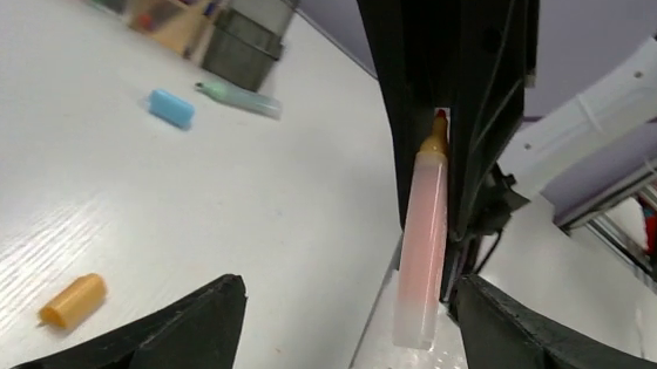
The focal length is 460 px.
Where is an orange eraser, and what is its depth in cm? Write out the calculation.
Location: (73, 300)
Endpoints: (63, 290), (86, 318)
Size in pixels = sqrt((86 - 63)^2 + (318 - 290)^2) = 36 px
Real size ≈ 2.6 cm
Distance from the camera = focal length * real size / size in pixels = 460 * 2.6 / 36 = 33.2 cm
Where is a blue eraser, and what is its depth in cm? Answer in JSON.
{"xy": [170, 108], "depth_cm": 46.7}
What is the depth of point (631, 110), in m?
0.433
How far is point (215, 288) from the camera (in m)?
0.126
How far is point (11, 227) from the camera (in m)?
0.339
